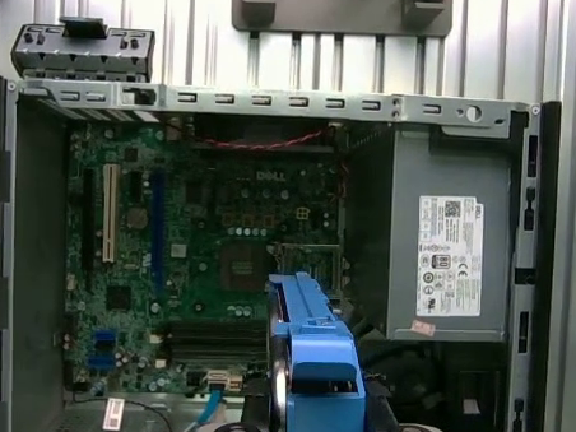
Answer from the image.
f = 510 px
> For the point at (374, 181) and the point at (10, 277), how much farther from the camera is the first? [cm] Reply in plain English.
The point at (374, 181) is 7.3 cm farther back.
> What's the distance from my viewpoint to the point at (463, 134)? [cm] Reply in plain English.
31.3 cm, roughly.
> How far away does the point at (333, 158) sit from the point where this was shot? [cm] Reply in plain English.
Around 46.1 cm.
